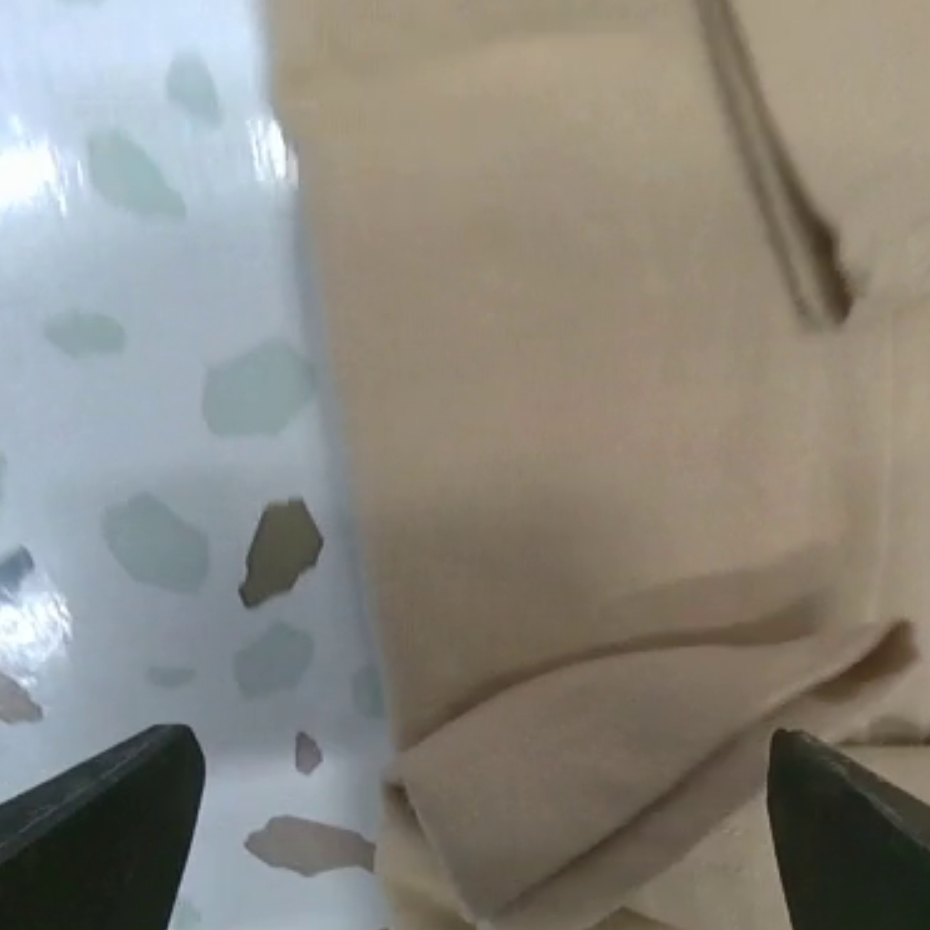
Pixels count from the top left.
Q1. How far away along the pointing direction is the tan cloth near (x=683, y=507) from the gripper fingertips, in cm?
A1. 5 cm

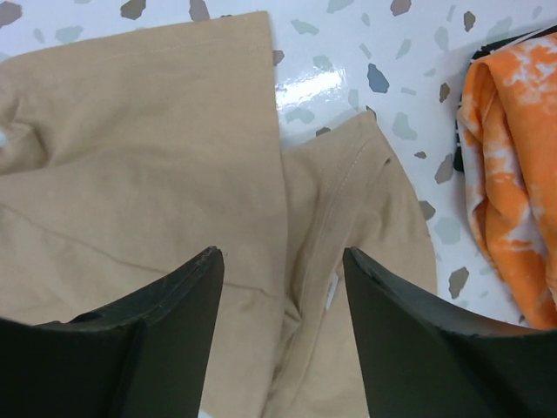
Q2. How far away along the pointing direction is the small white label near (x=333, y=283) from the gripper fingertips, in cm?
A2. 4 cm

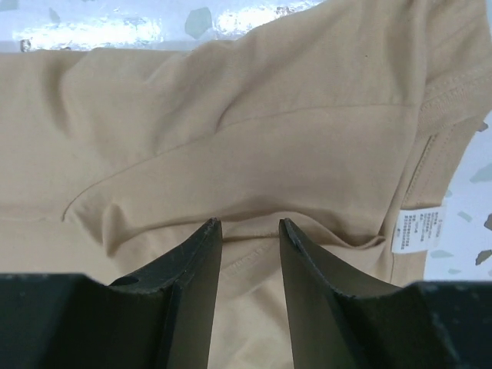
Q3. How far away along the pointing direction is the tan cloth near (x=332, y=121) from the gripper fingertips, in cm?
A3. 6 cm

